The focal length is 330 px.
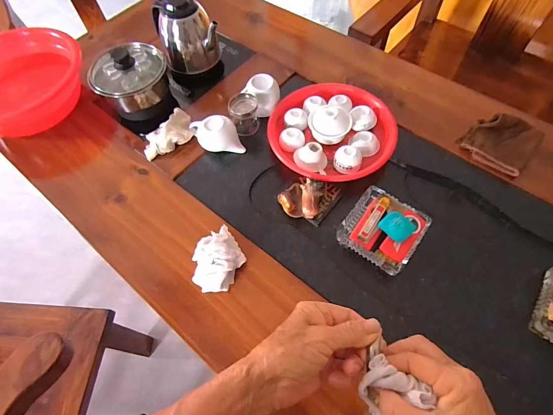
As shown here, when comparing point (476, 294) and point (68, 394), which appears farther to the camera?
point (68, 394)

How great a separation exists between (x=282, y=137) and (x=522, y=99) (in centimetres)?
100.6

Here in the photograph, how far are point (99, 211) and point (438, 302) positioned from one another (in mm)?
622

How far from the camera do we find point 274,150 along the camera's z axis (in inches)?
25.47

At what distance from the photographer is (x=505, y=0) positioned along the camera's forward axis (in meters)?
1.087

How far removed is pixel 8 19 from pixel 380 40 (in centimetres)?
125.8

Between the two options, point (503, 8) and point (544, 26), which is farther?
point (544, 26)

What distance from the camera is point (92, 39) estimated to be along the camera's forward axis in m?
0.902

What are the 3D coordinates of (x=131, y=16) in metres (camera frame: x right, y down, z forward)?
(-0.431, -0.569, 0.971)

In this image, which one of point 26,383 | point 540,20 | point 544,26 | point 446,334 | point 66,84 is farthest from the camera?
point 544,26

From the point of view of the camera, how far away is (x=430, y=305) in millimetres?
524

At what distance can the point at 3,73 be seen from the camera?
76.8 centimetres

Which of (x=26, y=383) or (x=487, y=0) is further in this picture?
(x=487, y=0)

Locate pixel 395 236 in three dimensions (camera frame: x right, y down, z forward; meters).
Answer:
(0.193, 0.048, 0.530)

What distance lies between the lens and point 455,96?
28.14 inches

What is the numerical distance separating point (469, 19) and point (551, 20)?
27.8 cm

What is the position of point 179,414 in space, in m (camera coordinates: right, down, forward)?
(-0.075, 0.161, 0.254)

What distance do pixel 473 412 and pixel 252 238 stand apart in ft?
1.355

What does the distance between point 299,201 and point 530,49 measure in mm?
1256

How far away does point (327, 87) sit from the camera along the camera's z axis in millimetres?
726

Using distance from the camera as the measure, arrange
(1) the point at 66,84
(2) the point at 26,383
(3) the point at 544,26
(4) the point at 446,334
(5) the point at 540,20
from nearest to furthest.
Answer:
(4) the point at 446,334 < (2) the point at 26,383 < (1) the point at 66,84 < (5) the point at 540,20 < (3) the point at 544,26

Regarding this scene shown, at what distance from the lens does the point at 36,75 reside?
0.816m

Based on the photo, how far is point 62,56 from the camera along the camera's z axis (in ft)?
2.726
